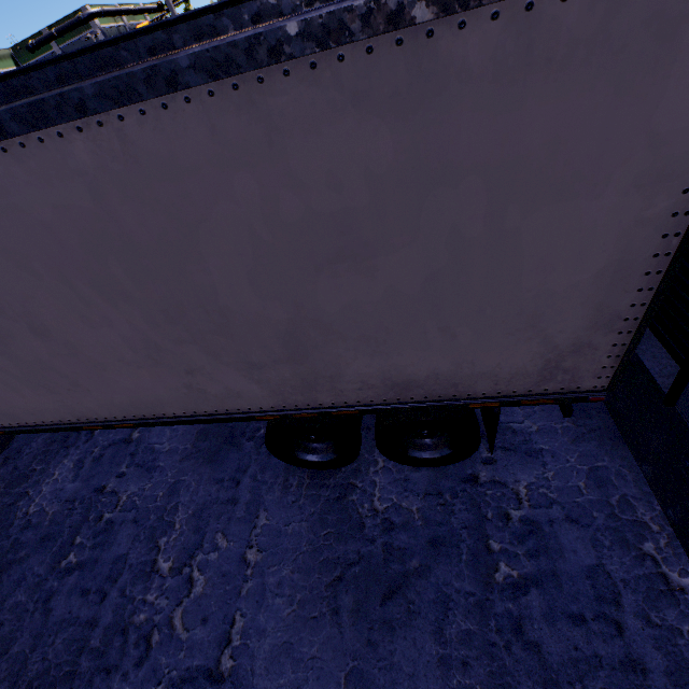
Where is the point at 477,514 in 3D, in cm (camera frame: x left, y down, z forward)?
(-136, 174, 353)

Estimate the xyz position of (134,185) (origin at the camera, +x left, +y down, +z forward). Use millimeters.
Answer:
(1148, -867, 1880)

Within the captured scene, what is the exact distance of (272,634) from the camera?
10.6ft

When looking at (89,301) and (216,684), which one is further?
(216,684)

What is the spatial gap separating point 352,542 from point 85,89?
159 inches

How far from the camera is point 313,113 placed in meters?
1.58

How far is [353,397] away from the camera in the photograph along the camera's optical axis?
3.11 m

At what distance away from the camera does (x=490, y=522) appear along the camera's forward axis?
345 centimetres

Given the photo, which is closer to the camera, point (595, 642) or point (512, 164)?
point (512, 164)

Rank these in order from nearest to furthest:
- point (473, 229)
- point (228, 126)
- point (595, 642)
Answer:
point (228, 126) → point (473, 229) → point (595, 642)

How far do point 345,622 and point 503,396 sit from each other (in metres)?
2.51

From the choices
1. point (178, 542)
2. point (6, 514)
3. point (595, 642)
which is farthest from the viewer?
point (6, 514)

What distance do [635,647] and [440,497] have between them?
1739 millimetres

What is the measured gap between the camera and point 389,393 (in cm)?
302

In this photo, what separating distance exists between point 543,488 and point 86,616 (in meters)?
5.07

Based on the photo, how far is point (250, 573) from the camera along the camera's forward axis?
365 centimetres

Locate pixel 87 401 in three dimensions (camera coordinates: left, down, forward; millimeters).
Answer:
(2601, 573, 3490)

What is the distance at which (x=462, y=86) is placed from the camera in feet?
4.82

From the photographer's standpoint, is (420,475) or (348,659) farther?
(420,475)

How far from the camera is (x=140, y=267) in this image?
7.43ft

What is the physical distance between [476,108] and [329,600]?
4.00m

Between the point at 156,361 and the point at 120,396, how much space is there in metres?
0.83

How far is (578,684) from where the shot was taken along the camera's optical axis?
101 inches
